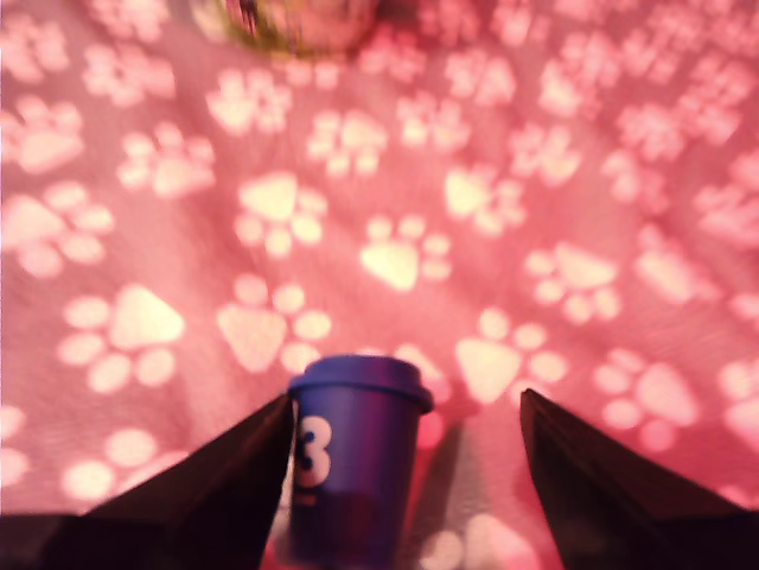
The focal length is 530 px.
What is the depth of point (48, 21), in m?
0.20
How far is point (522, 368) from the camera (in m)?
0.16
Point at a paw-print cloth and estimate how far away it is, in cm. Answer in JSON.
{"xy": [391, 238], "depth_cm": 17.5}
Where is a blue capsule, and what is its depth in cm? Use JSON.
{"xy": [357, 464], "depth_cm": 10.6}
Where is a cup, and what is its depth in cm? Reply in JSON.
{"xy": [298, 24], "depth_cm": 21.0}
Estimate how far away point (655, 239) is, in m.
0.19
